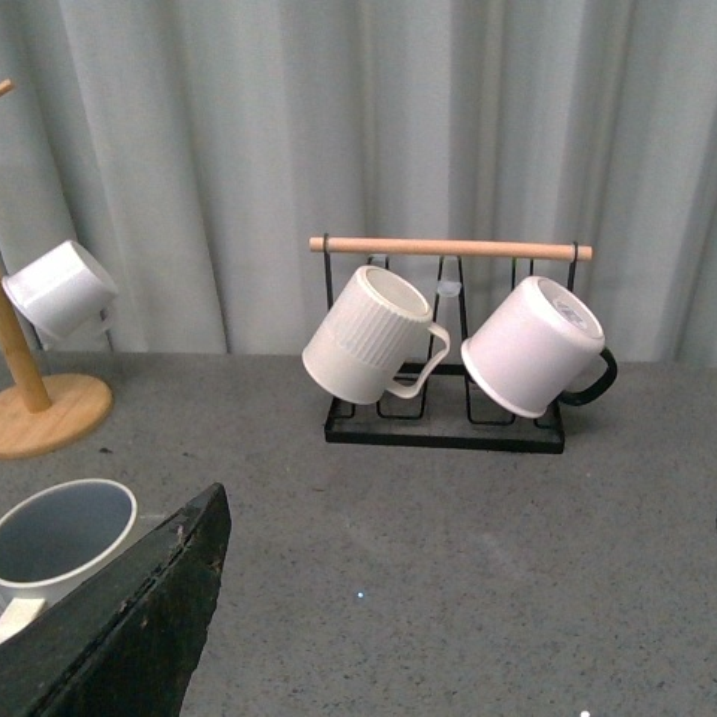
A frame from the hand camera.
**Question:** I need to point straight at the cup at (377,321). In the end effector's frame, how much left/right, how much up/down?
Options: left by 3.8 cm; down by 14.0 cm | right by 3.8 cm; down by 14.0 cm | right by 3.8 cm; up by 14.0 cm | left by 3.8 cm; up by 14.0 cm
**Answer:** left by 3.8 cm; down by 14.0 cm

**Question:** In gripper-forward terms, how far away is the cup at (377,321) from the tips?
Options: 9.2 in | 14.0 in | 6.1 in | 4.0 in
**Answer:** 14.0 in

